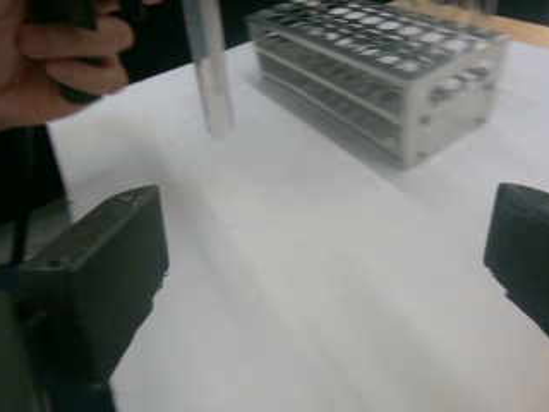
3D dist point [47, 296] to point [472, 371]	7.3 inches.
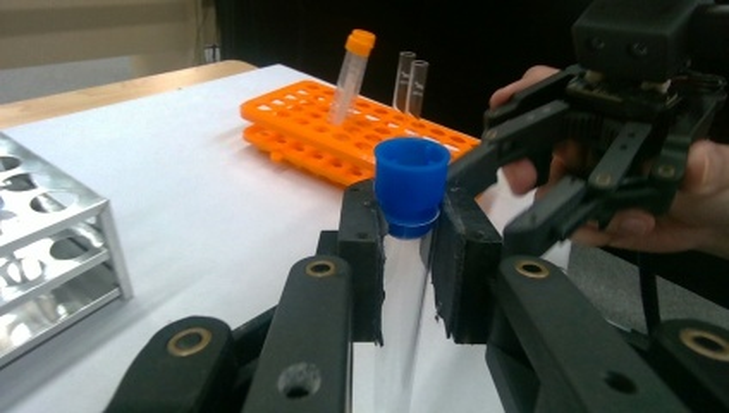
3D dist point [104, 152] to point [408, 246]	14.2 inches.
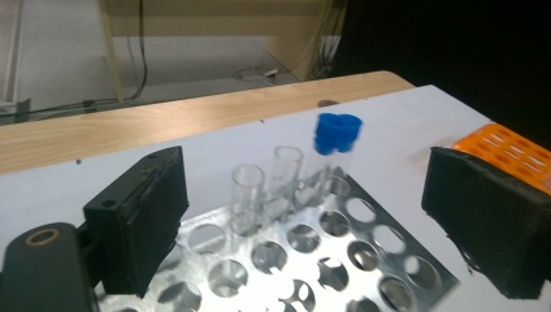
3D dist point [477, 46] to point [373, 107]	34.0 inches.
